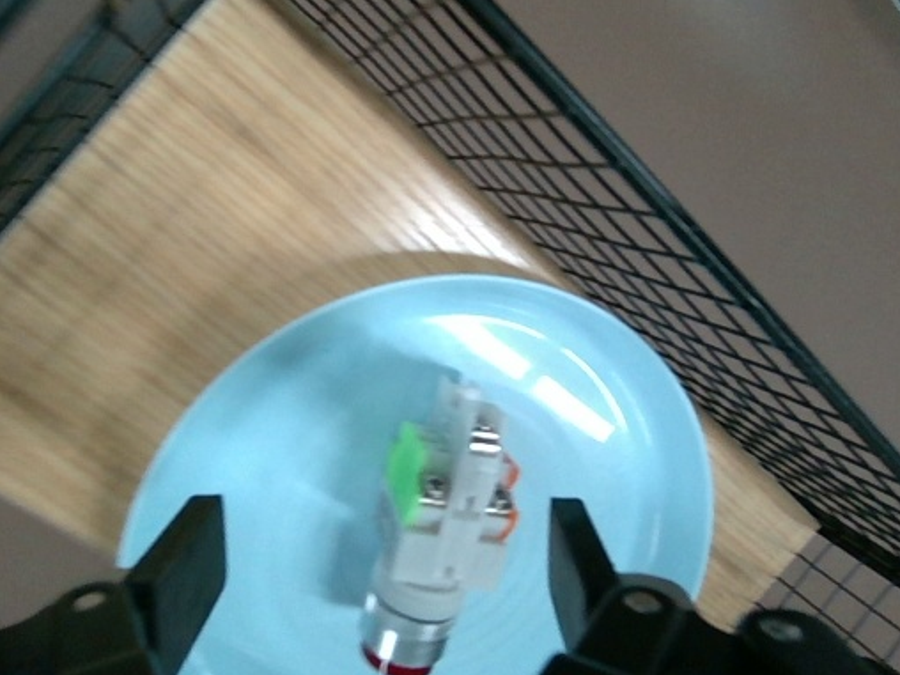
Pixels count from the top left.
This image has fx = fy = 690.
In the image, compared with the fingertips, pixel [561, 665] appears lower.
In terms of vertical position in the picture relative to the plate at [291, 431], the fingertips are further down.
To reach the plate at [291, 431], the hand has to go left.
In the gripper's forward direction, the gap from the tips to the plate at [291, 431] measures 3.4 cm.
